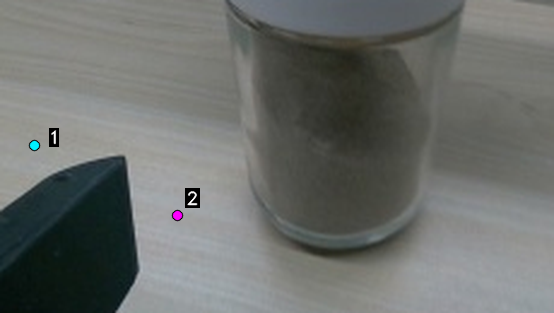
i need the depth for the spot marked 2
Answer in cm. From where the picture was taken, the spot marked 2 is about 14.7 cm away.
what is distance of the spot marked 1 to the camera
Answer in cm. The depth at the spot marked 1 is 17.2 cm.
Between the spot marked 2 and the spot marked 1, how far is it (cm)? Taking depth into account, the spot marked 1 and the spot marked 2 are 5.8 cm apart.
